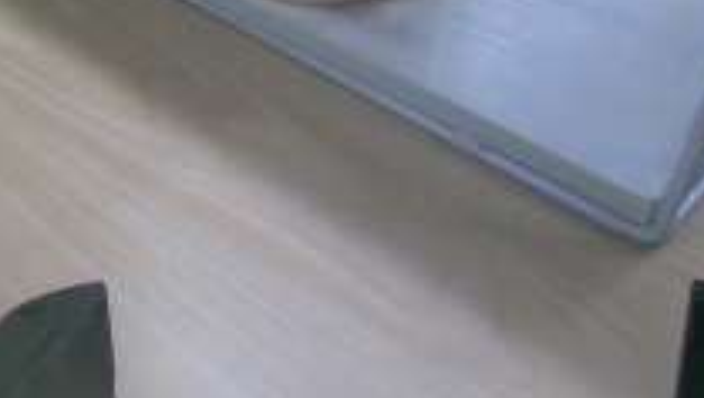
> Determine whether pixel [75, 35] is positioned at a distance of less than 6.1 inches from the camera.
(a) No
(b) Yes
(a)
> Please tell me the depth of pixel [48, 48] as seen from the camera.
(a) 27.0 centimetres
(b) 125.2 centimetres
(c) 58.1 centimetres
(a)
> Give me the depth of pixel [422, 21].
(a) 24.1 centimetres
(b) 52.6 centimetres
(a)
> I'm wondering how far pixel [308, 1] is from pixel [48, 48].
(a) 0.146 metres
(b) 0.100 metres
(b)
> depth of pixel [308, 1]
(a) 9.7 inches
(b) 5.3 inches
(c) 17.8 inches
(a)
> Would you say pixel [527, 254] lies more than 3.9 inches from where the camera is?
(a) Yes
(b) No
(a)
